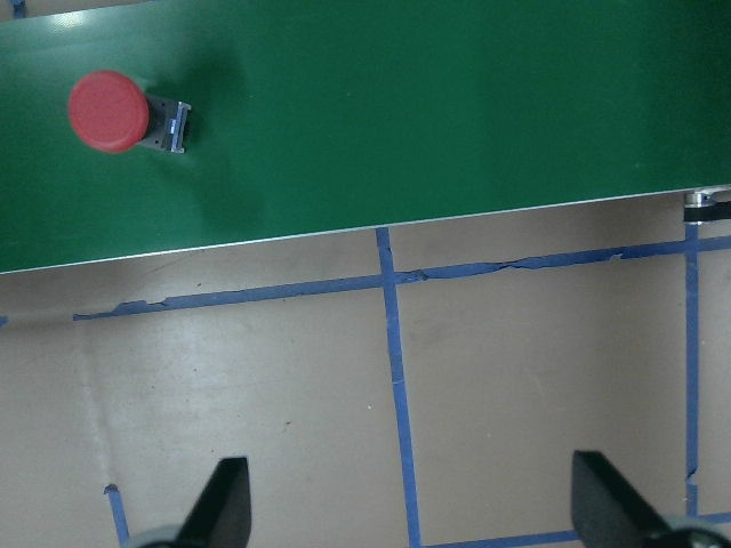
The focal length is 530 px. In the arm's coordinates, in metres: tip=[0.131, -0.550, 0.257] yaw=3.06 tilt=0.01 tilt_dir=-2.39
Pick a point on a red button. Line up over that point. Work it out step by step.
Red button: pixel (107, 105)
Going straight down, the gripper lands at: (381, 313)
Offset right in the picture ~ -0.142 m
Offset up in the picture ~ 0.136 m
Picture right, in the arm's axes = (cos(yaw), sin(yaw)) = (cos(3.06), sin(3.06)) = (-0.997, 0.082)
Picture up, in the arm's axes = (-sin(yaw), cos(yaw)) = (-0.082, -0.997)
Move = offset right * picture right + offset up * picture up = -0.142 * (-0.997, 0.082) + 0.136 * (-0.082, -0.997) = (0.130, -0.147) m
Goal = tip + move = (0.131, -0.550) + (0.130, -0.147) = (0.261, -0.697) m
Length of the move = sqrt(0.130**2 + (-0.147)**2) = 0.196 m
Already lined up (within 0.02 m)? 0.196 >= 0.02, so no
